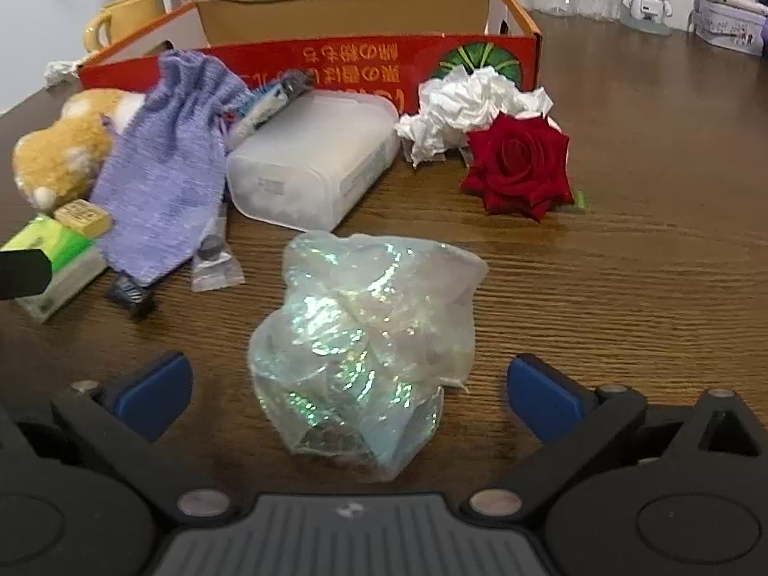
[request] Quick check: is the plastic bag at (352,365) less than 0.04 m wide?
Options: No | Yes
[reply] No
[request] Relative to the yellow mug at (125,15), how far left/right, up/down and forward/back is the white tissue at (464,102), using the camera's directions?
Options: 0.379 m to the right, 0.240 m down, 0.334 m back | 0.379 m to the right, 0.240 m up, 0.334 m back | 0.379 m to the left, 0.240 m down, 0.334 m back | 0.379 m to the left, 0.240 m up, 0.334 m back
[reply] 0.379 m to the right, 0.240 m down, 0.334 m back
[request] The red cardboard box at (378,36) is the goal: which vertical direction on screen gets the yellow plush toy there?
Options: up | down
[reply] up
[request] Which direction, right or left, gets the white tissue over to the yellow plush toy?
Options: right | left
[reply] left
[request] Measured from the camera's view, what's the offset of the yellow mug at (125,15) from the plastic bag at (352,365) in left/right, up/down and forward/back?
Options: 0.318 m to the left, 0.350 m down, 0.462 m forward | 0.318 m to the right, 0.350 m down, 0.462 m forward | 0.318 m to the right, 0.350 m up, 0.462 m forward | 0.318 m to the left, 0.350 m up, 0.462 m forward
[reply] 0.318 m to the left, 0.350 m up, 0.462 m forward
